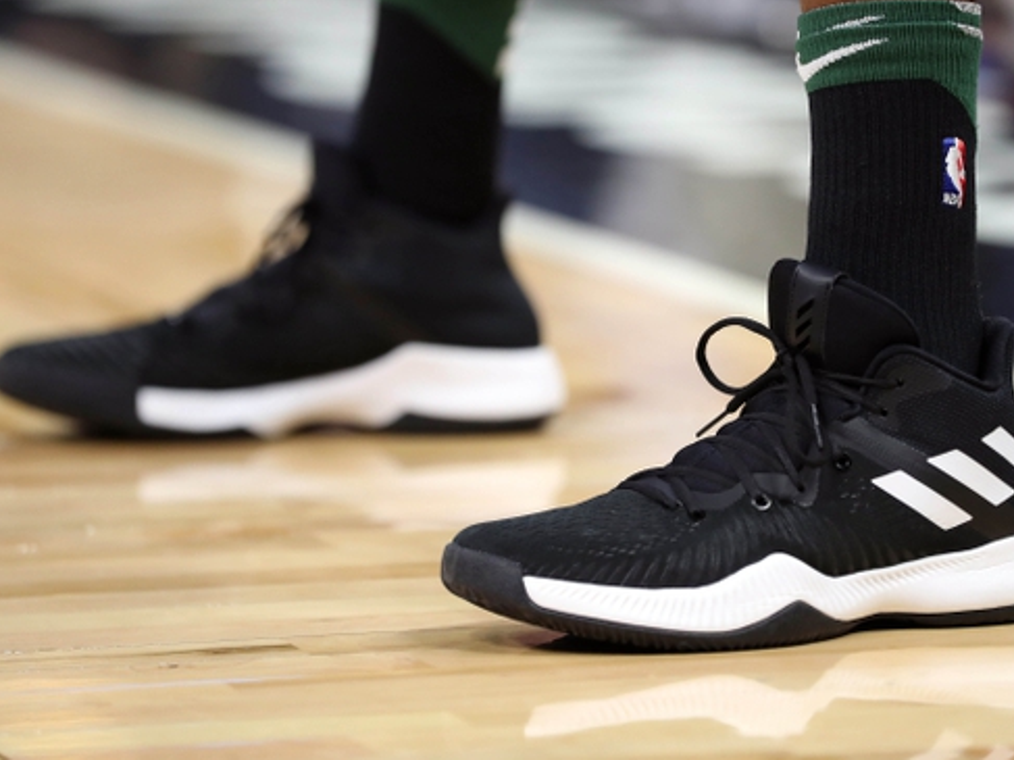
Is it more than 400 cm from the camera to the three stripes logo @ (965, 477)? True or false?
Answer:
False.
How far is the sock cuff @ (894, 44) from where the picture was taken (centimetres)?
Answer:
The estimated depth of the sock cuff @ (894, 44) from the camera is 170.2 cm.
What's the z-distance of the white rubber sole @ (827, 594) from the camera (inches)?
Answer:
The white rubber sole @ (827, 594) is at a depth of 66.0 in.
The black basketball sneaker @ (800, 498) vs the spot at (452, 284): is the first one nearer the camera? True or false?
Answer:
True.
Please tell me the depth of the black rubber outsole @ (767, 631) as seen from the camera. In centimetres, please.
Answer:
Seen from the camera, the black rubber outsole @ (767, 631) lies at a depth of 165.9 cm.
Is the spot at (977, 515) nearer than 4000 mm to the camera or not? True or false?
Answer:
True.
